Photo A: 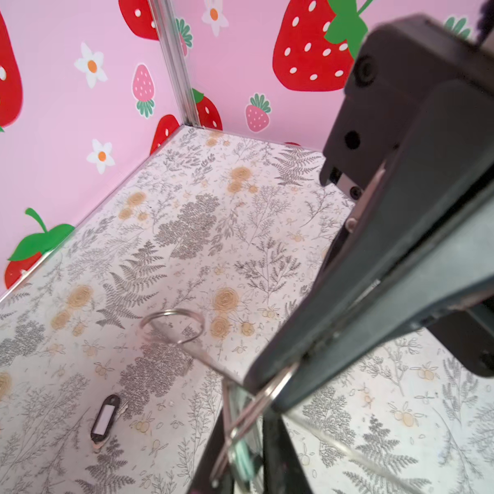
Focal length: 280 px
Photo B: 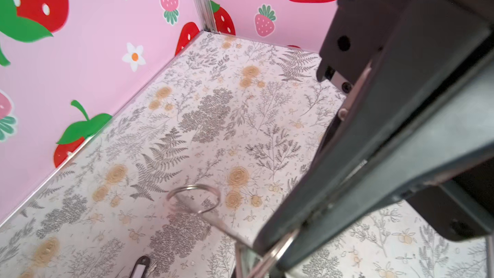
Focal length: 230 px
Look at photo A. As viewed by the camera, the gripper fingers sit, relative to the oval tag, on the right.
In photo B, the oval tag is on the left.
